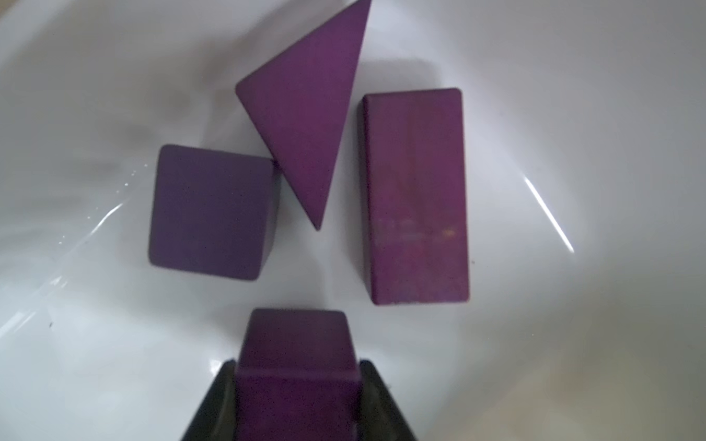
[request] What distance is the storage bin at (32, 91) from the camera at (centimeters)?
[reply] Roughly 5.2 centimeters from the viewpoint.
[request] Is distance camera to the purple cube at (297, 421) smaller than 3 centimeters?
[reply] No.
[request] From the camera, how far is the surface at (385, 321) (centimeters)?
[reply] 12.4 centimeters or so.
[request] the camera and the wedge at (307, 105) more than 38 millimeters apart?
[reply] Yes.
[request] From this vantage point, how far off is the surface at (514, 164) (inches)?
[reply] Approximately 4.7 inches.
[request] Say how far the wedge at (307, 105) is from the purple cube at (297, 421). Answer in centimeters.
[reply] Roughly 6.6 centimeters.
